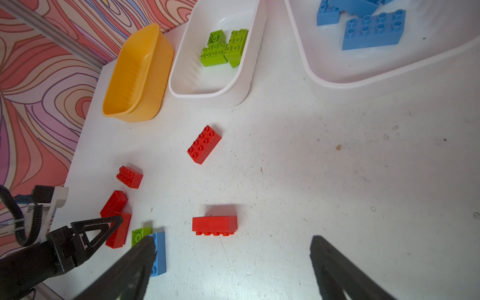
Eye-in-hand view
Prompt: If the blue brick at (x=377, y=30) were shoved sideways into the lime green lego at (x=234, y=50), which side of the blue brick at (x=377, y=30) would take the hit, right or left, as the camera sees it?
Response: left

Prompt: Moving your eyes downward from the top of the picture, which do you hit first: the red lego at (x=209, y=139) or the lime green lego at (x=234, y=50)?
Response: the lime green lego

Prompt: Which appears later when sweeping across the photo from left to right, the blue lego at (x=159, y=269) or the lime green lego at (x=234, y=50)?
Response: the lime green lego

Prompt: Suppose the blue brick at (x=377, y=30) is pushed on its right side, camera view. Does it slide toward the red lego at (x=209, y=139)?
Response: yes

